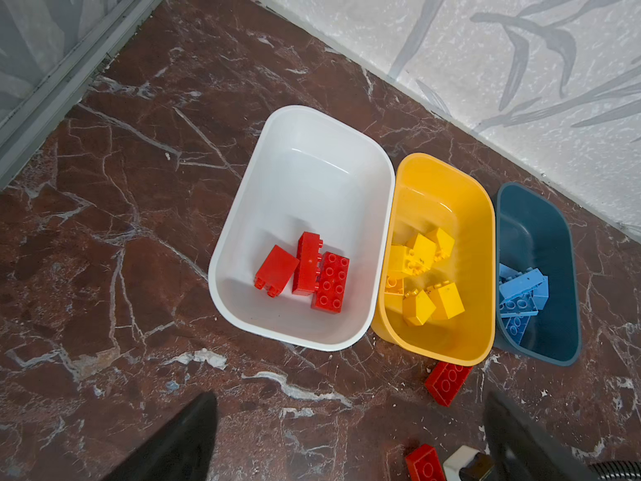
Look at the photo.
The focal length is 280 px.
If the photo were mistakenly rotated 180 degrees and then flipped top-to-bottom, which side of centre would the yellow tub near <439, 198> be on, right or left? Left.
Which image half, right or left, should the arm drop a lid in so it is on the other side from the part of the yellow tub near <439, 198>? Left.
